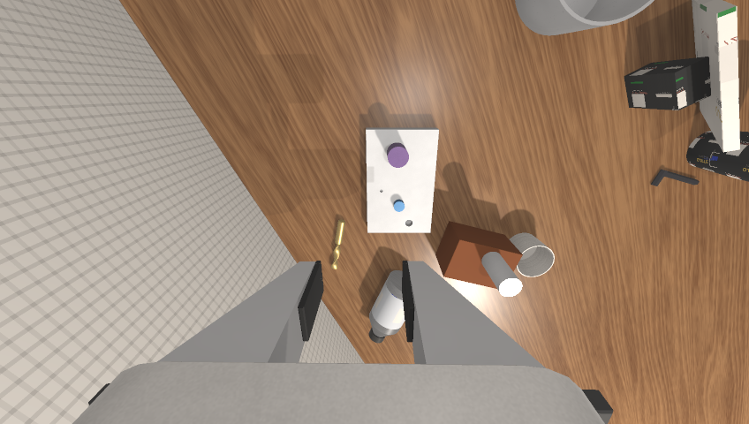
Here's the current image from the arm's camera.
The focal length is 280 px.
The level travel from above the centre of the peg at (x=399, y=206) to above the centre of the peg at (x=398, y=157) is 7.9 centimeters.
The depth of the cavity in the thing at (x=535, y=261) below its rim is 4.4 centimeters.
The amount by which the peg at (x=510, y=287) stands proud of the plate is 6.4 centimeters.
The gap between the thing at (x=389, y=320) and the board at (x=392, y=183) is 7.7 centimeters.
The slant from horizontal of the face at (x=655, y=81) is 90°.
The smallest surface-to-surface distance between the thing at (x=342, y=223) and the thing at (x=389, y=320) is 8.5 centimeters.
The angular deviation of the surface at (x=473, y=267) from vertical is 90°.
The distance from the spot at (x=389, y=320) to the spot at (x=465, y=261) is 16.2 centimeters.
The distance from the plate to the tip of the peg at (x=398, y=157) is 3.3 centimeters.
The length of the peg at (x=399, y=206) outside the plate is 1.0 centimeters.
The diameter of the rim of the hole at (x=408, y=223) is 1.2 centimeters.
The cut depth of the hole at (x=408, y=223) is 0.9 centimeters.
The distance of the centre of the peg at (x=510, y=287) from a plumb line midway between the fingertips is 23.1 centimeters.
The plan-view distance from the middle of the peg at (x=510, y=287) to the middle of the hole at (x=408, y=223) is 12.6 centimeters.
